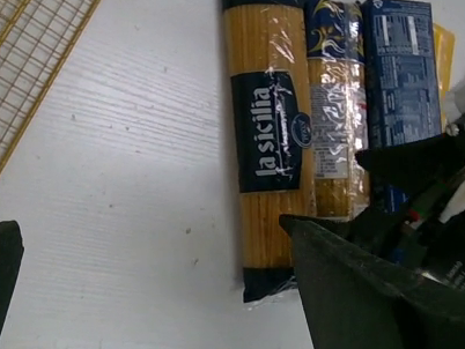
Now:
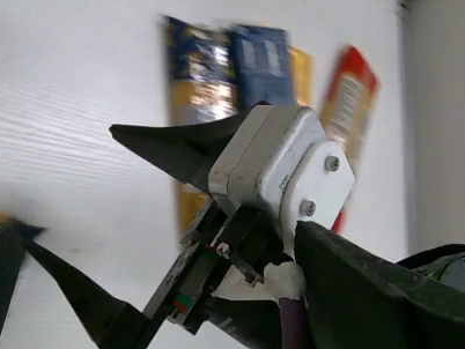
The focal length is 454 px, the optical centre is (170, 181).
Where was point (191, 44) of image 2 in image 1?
[325, 18]
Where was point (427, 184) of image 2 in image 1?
out of view
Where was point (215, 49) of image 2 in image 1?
[349, 24]
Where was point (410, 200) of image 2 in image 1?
out of view
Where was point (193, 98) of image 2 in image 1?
[323, 78]
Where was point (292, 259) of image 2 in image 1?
moved
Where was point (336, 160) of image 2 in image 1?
moved
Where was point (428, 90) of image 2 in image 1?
out of view
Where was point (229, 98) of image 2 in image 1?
[358, 78]
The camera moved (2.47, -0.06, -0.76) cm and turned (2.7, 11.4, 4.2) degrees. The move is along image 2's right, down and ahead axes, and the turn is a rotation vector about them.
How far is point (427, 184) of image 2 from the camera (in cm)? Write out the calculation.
In image 1: out of view, so can't triangulate
Depth by eye ≈ 78.9 cm
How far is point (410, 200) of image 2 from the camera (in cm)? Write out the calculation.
In image 1: out of view, so can't triangulate
Depth by eye ≈ 75.4 cm
